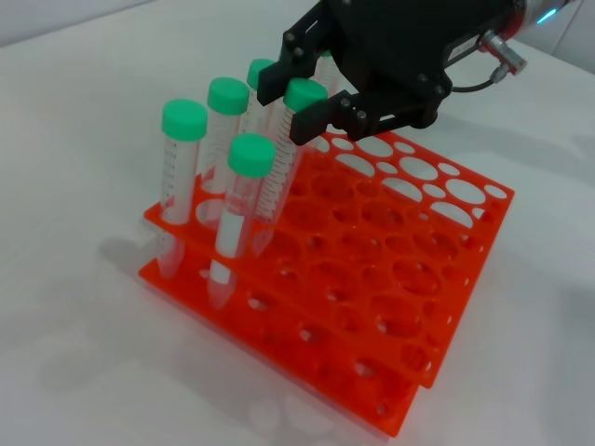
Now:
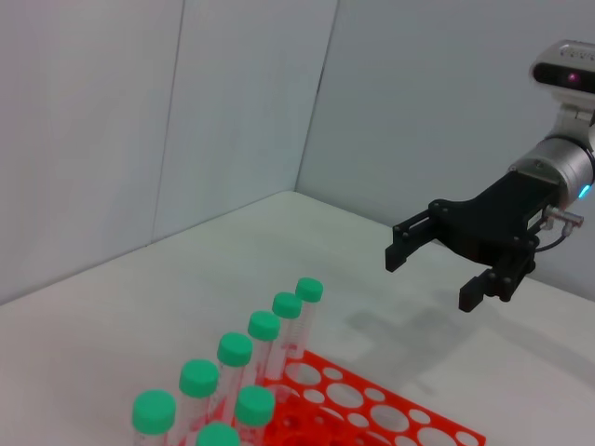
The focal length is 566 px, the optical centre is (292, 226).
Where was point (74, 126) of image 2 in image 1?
out of view
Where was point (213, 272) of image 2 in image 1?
[236, 32]
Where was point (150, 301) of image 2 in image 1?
[170, 54]
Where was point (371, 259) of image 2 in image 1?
hidden
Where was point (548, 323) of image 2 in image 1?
[586, 109]
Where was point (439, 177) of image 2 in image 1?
out of view
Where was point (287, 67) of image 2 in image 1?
out of view
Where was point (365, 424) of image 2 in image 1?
[393, 172]
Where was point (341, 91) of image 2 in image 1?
out of view
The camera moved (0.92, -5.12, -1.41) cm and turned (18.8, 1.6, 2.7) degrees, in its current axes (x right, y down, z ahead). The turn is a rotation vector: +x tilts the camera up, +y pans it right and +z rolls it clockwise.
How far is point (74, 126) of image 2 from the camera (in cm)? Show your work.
Same point in image 1: out of view, so can't triangulate
Depth by eye ≈ 51.8 cm
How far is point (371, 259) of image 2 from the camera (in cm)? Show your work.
Same point in image 1: hidden, so can't triangulate
Depth by eye ≈ 81.5 cm
